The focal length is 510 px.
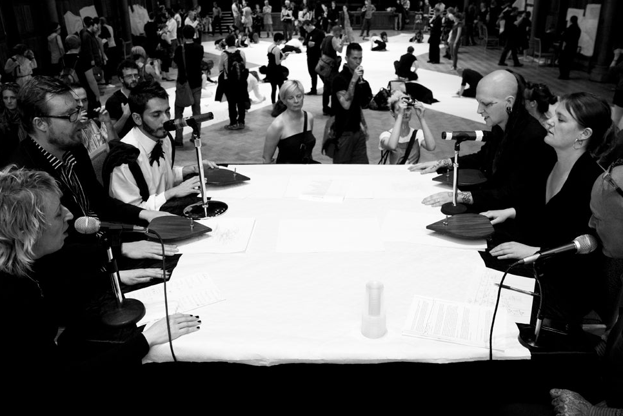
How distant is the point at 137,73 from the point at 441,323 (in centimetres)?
461

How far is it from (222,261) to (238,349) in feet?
2.13

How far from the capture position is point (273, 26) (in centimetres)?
2427

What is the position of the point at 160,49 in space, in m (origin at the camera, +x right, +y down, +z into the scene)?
(-3.47, -3.64, 11.72)

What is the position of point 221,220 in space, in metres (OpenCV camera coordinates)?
(-0.50, 0.07, 2.86)

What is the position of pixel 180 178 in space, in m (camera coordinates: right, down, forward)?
(-0.91, -0.21, 3.56)

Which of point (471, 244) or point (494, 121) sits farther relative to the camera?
point (494, 121)

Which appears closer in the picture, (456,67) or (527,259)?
(527,259)

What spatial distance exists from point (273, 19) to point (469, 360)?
24.6m

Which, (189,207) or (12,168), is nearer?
(12,168)

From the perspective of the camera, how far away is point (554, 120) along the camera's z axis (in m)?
2.67

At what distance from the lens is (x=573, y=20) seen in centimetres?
1175

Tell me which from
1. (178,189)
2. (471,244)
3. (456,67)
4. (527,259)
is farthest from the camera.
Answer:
(456,67)

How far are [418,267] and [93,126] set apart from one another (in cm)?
346

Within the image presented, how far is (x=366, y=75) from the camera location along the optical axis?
12947 millimetres

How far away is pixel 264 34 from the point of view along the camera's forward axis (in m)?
23.3

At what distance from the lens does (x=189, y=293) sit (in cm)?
221

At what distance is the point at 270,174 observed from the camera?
3.61m

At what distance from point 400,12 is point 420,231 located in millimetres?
24184

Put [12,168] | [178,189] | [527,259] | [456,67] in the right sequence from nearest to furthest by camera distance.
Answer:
[527,259] < [12,168] < [178,189] < [456,67]

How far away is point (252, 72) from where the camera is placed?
34.3 ft

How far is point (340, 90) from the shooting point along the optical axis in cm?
524

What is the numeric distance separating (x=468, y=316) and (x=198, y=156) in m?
1.65
